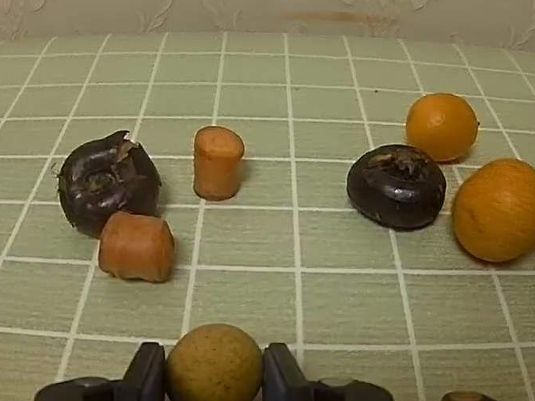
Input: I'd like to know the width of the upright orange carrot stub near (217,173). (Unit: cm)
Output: 1.9
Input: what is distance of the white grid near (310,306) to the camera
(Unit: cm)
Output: 19.3
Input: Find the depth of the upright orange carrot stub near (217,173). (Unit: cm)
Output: 22.9
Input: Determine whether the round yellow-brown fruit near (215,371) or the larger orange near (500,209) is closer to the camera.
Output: round yellow-brown fruit
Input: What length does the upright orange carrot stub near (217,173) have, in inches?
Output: 1.2
